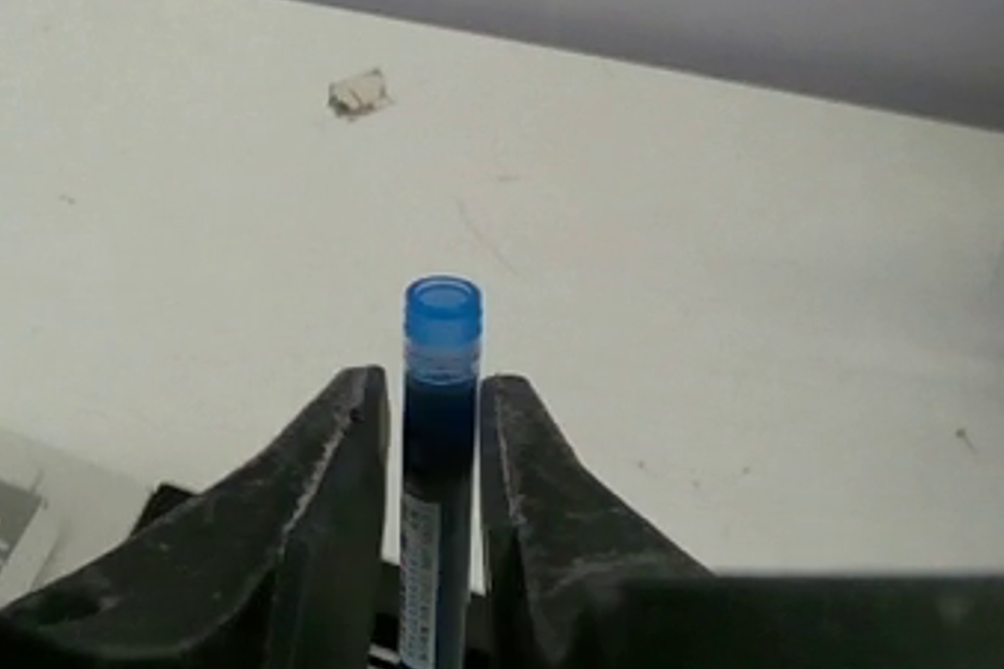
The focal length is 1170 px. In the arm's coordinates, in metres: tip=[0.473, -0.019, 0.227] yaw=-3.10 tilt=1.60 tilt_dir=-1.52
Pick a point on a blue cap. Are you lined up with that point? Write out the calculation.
Blue cap: at (439, 303)
Spot straight below the gripper: (430, 399)
Error right in the image ≈ -0.001 m
Error up in the image ≈ 0.007 m
Image right, in the arm's axes = (cos(yaw), sin(yaw)) = (cos(-3.10), sin(-3.10)) = (-0.999, -0.042)
Image up, in the arm's axes = (-sin(yaw), cos(yaw)) = (0.042, -0.999)
Move = error right × image right + error up × image up = -0.001 × (-0.999, -0.042) + 0.007 × (0.042, -0.999) = (0.001, -0.007) m
New position = tip + move = (0.473, -0.019) + (0.001, -0.007) = (0.474, -0.026) m
Distance to move = √(0.001² + (-0.007)²) = 0.007 m
Lined up (within 0.02 m)? 0.007 < 0.02, so yes
